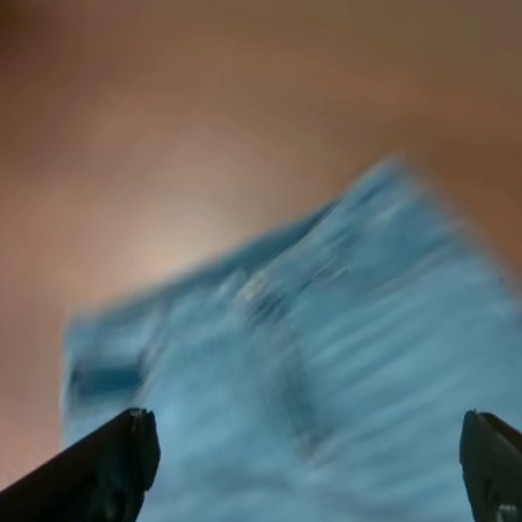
Input: Euclidean distance, fingertips → the denim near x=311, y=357 (centimetres)?
Output: 32 centimetres
